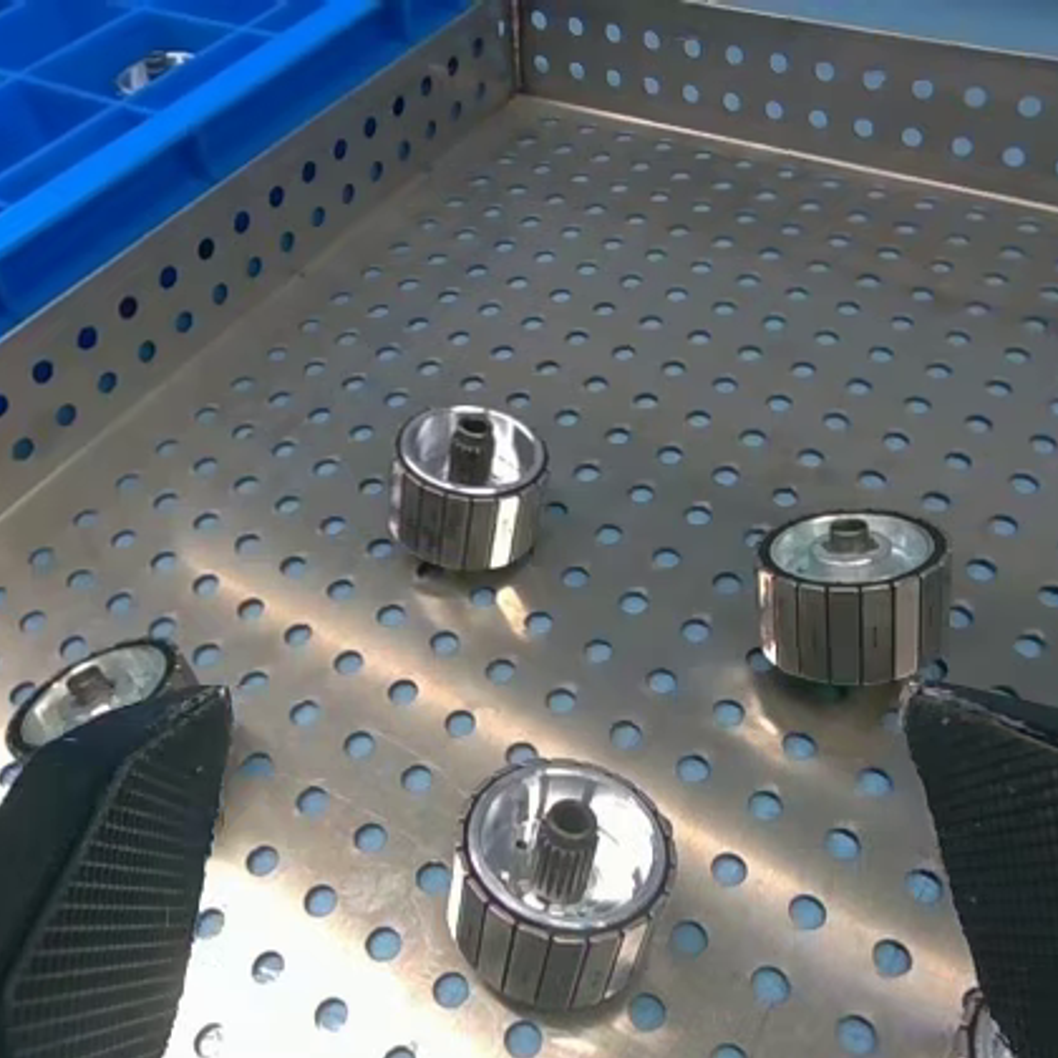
Now find how far the metal roller located at x=563, y=855 is from the perforated steel tray located at x=744, y=333. I need it in m. Number only.
Answer:
0.206
For the metal roller located at x=563, y=855, is its width over 0.046 metres? True or false?
Answer:
false
In this image, which is closer: the metal roller located at x=563, y=855 or the perforated steel tray?
Answer:
metal roller
